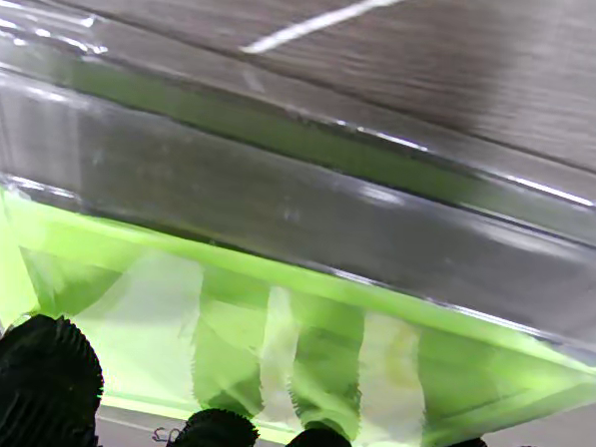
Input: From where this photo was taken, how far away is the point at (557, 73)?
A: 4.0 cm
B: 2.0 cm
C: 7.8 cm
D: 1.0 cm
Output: C
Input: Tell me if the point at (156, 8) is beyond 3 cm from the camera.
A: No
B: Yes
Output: B
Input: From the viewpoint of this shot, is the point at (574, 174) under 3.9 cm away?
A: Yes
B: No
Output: B
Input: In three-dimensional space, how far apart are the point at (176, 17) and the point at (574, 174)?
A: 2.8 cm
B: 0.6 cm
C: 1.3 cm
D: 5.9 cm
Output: D
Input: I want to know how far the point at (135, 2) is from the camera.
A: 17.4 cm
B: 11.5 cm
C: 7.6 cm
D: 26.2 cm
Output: C
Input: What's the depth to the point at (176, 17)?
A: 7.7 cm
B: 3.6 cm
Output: A
